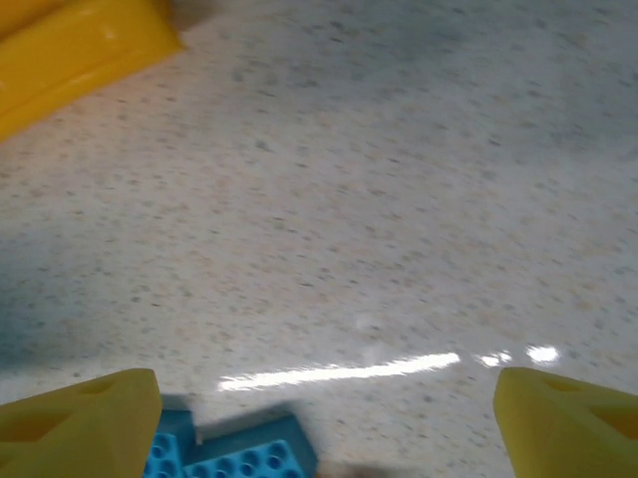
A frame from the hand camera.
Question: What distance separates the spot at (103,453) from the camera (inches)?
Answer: Roughly 2.8 inches.

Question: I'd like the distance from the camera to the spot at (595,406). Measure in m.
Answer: Approximately 0.070 metres.

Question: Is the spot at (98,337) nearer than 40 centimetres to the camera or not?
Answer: Yes

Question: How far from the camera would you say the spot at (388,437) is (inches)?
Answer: Close to 7.8 inches.

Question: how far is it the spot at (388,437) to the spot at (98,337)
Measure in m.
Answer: Just about 0.171 metres.

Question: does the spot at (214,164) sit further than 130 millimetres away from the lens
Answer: Yes

